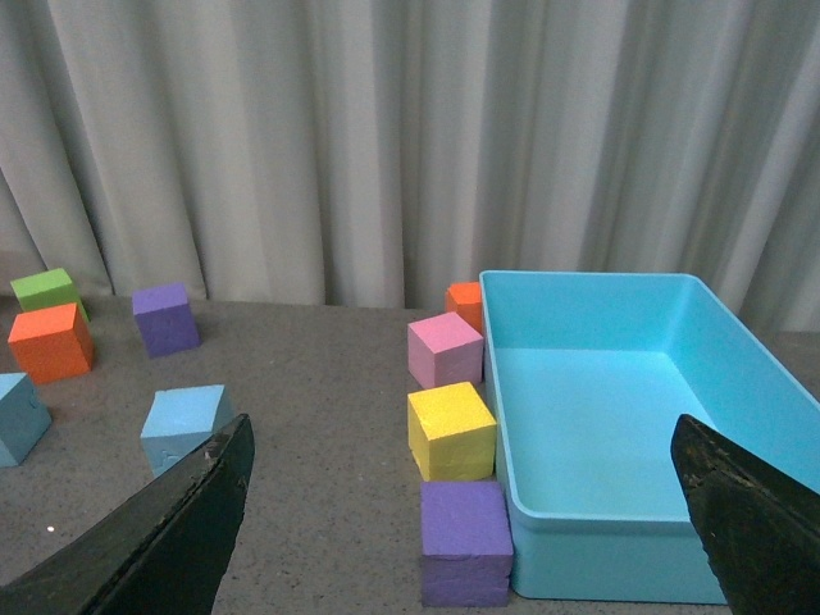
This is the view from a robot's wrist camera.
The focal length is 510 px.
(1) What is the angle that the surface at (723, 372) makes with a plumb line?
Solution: 3°.
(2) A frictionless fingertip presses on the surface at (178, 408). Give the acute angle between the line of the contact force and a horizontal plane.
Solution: 88°.
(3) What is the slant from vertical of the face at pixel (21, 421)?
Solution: 1°.
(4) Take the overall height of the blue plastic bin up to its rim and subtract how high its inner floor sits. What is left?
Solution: 95mm.
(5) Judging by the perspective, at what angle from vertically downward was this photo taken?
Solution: 60°.
